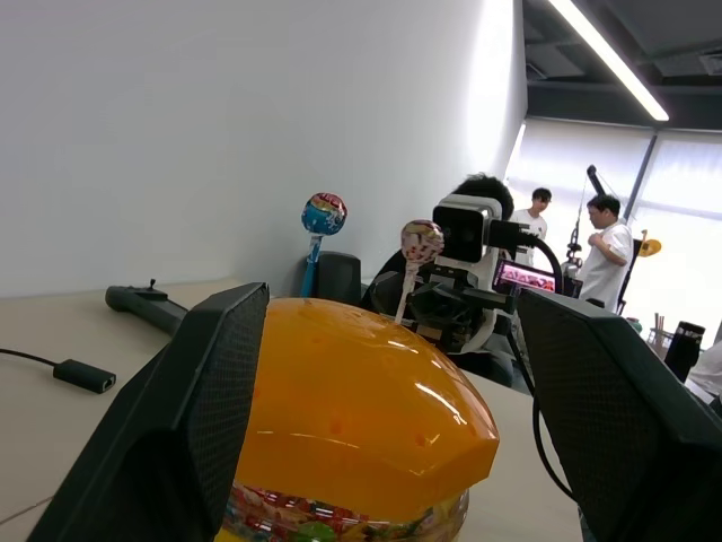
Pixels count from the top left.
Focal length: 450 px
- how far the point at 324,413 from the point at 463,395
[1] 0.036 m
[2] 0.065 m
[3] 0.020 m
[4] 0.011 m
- 2
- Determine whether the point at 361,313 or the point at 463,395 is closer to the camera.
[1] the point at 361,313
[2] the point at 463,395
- 2
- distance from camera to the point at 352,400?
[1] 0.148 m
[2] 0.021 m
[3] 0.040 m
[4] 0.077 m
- 1
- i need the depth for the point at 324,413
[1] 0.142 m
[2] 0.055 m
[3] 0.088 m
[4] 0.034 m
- 1
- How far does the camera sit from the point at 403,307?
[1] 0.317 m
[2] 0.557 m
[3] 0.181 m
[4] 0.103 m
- 1
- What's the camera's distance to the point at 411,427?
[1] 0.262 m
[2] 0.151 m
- 2
